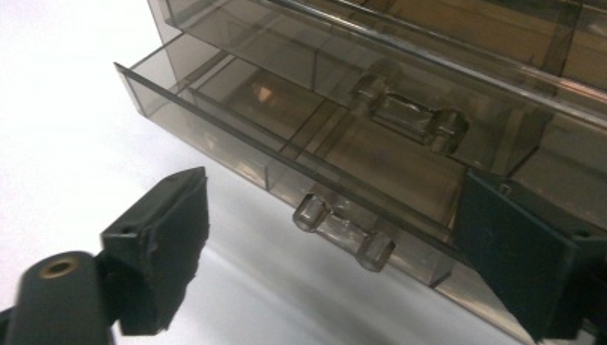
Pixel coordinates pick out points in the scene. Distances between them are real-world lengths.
The Euclidean distance from the spot at (x=192, y=300) to the spot at (x=489, y=313) measures 11.9 cm.
Of the spot at (x=53, y=220) and the spot at (x=456, y=130), the more remote from the camera is the spot at (x=53, y=220).
The spot at (x=268, y=270) lies at roughly 15.7 cm from the camera.
From the spot at (x=533, y=90) to the spot at (x=268, y=270) it is 12.5 cm.
From the lens, the spot at (x=533, y=90) is about 8.1 cm away.
